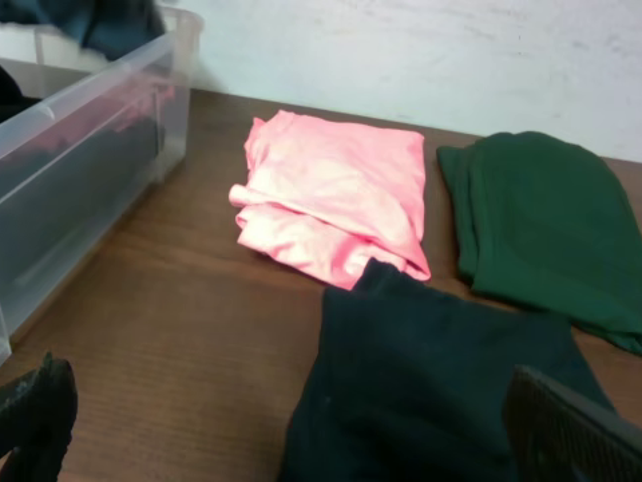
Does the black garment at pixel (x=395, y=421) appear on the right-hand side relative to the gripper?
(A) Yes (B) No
(A) Yes
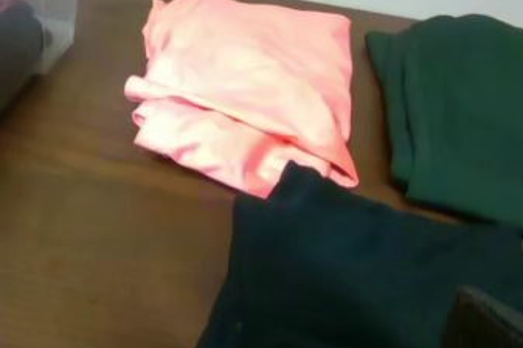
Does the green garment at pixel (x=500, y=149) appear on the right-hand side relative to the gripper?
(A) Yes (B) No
(A) Yes
